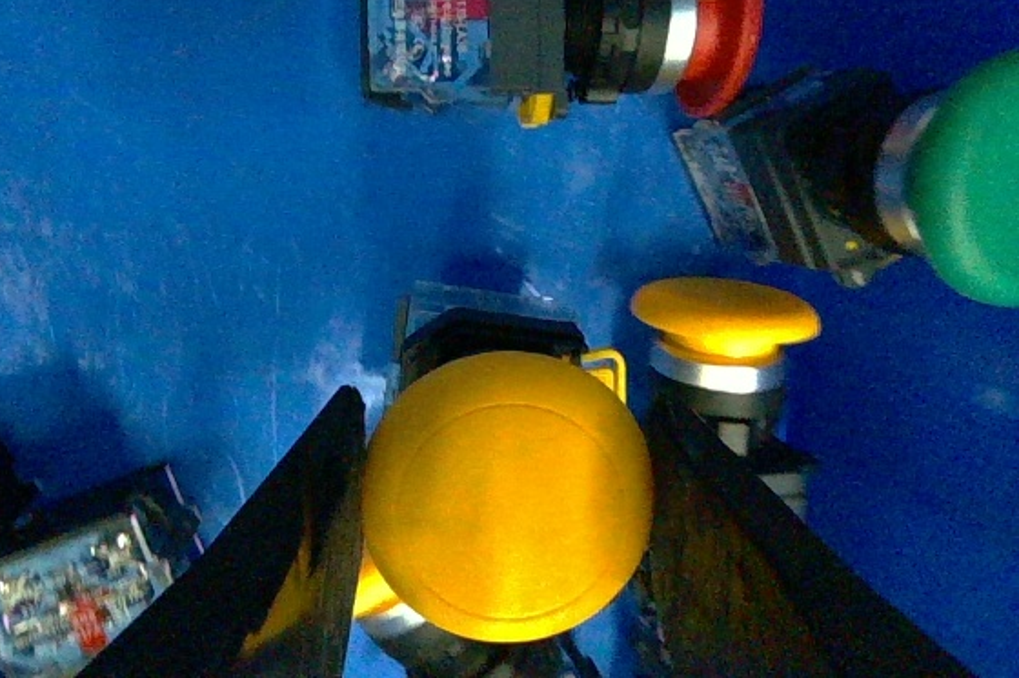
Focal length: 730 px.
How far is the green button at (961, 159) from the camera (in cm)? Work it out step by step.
Actual size ≈ 3.1 cm
Edges: (961, 79), (961, 293)
Size in the image = 293 − 79 = 214 px
Depth = focal length × actual size ÷ size in the image = 730 × 3.1 ÷ 214 = 10.6 cm
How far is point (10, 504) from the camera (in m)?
0.146
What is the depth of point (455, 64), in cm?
13.6
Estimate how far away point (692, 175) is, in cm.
17.2
